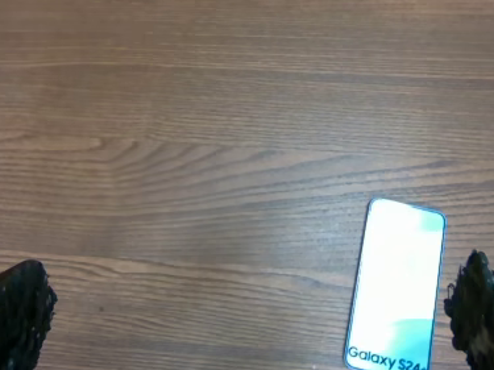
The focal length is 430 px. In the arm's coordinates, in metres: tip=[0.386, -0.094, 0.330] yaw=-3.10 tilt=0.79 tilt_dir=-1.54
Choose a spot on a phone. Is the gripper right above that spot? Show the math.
Phone: at (394, 303)
Spot straight below the gripper: (253, 282)
Error right in the picture ≈ 0.132 m
Error up in the picture ≈ -0.018 m
Picture right, in the arm's axes = (cos(yaw), sin(yaw)) = (cos(-3.10), sin(-3.10)) = (-0.999, -0.042)
Picture up, in the arm's axes = (-sin(yaw), cos(yaw)) = (0.042, -0.999)
Move = error right × picture right + error up × picture up = 0.132 × (-0.999, -0.042) + (-0.018) × (0.042, -0.999) = (-0.133, 0.012) m
Goal = tip + move = (0.386, -0.094) + (-0.133, 0.012) = (0.253, -0.082) m
Distance to move = √((-0.133)² + 0.012²) = 0.134 m
Lined up (within 0.02 m)? 0.134 ≥ 0.02, so no
